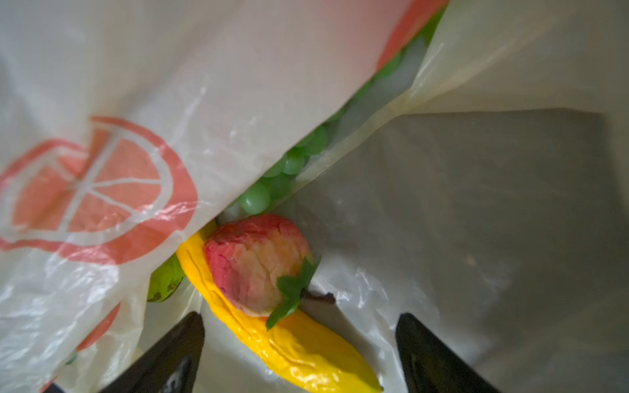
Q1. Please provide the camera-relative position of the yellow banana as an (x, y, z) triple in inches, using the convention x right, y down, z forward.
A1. (0.0, 3.0, 4.8)

